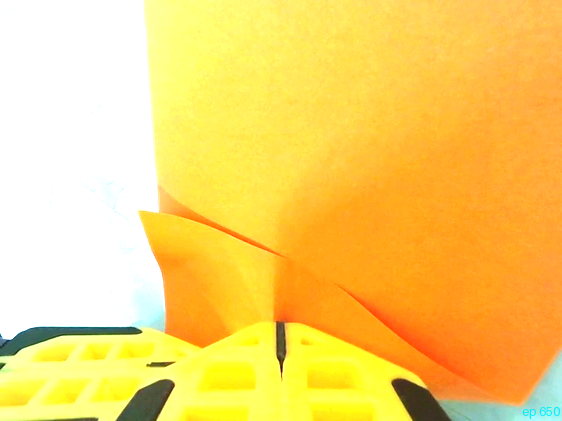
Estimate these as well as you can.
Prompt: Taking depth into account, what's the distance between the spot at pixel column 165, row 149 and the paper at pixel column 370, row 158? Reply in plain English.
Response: Somewhere around 6.2 centimeters.

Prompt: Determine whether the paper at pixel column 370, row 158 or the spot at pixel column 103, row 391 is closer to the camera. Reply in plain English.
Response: The nearer one is the paper at pixel column 370, row 158.

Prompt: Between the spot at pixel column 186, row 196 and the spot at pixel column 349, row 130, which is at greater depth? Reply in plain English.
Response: The spot at pixel column 186, row 196, I'd say.

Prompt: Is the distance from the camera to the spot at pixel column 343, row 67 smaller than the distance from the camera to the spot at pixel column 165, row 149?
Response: Yes.

